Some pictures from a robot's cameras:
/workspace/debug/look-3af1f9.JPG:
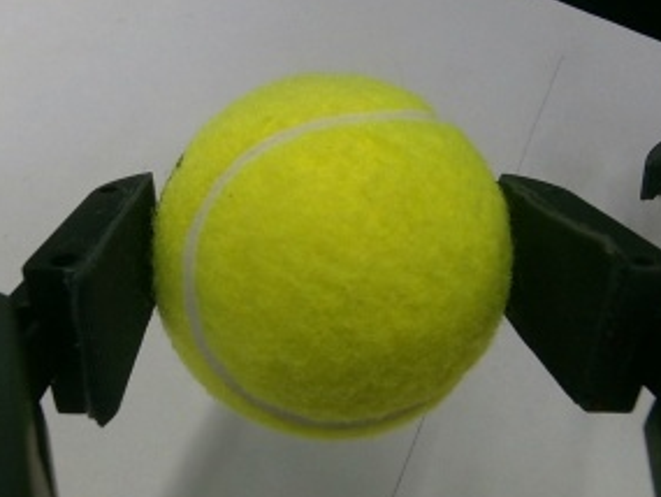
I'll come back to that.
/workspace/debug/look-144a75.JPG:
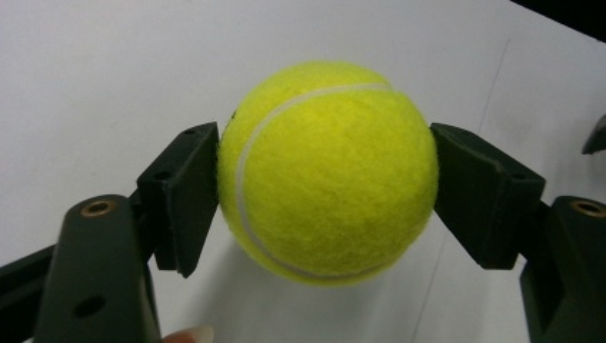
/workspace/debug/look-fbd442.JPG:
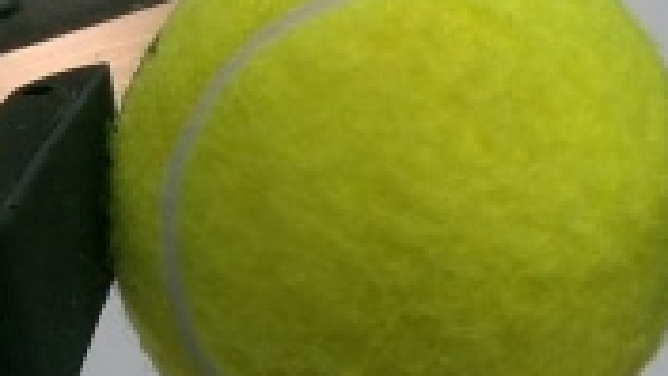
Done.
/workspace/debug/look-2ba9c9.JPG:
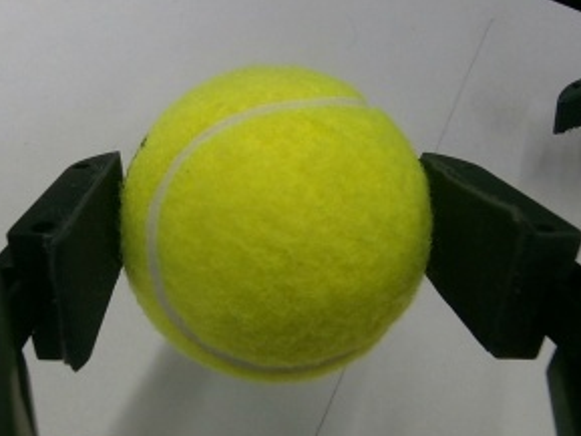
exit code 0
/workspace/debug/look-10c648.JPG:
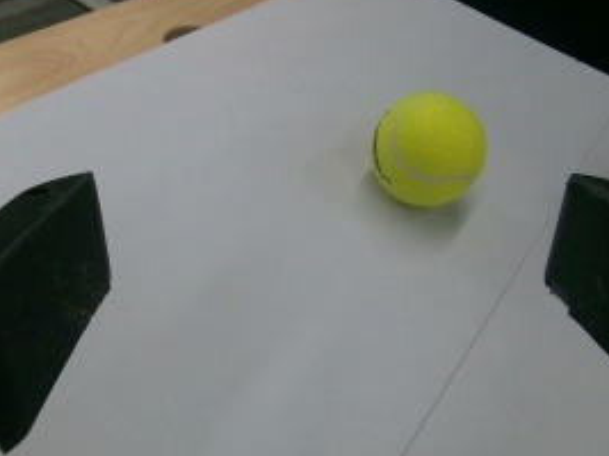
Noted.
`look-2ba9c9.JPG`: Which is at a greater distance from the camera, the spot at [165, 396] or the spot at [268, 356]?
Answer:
The spot at [165, 396]
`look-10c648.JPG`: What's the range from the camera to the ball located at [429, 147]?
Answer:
26.9 cm
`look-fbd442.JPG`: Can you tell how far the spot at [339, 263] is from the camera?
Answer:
8.0 cm
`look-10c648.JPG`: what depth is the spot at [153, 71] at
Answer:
36.2 cm
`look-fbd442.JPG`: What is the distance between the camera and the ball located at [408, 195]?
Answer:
7.9 cm
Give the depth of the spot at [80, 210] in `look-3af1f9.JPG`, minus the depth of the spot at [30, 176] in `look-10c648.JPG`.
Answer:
-18.9 cm
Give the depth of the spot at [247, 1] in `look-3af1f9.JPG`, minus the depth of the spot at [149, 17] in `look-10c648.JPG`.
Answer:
-16.5 cm
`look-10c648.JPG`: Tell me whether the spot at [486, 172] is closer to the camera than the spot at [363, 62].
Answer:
Yep
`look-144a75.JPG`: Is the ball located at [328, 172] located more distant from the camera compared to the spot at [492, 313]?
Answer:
Nope
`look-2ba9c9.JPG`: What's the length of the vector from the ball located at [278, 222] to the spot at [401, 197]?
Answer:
2.6 cm
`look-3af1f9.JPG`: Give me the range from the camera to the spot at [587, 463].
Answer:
18.0 cm
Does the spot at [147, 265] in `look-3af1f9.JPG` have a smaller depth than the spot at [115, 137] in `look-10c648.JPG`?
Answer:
Yep
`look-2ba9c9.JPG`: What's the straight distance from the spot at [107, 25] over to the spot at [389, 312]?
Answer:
22.6 cm
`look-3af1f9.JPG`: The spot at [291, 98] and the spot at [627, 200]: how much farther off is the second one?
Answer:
17.0 cm
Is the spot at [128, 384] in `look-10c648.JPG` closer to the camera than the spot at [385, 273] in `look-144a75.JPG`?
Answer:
Nope
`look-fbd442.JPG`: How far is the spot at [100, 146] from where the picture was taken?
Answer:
10.2 cm
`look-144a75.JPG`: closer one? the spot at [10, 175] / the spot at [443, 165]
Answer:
The spot at [443, 165]
